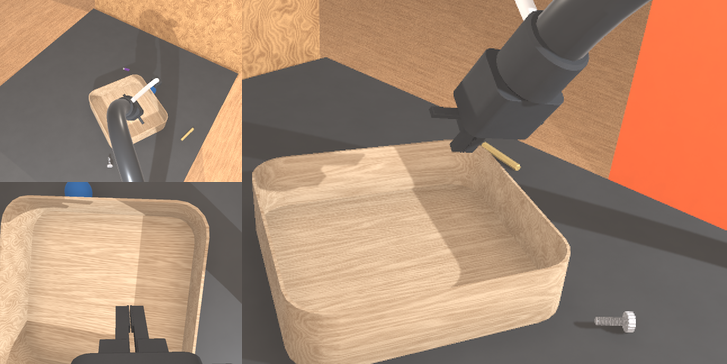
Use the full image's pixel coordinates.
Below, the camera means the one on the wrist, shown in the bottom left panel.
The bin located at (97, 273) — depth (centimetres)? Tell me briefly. Looks like 28 centimeters.
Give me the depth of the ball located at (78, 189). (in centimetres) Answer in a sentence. It's 25 centimeters away.
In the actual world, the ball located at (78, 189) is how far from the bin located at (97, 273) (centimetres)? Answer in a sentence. It comes to 12 centimeters.
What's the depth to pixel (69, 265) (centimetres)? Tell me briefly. Approximately 29 centimeters.
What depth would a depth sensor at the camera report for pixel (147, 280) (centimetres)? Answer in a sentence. The camera is 27 centimeters from pixel (147, 280).
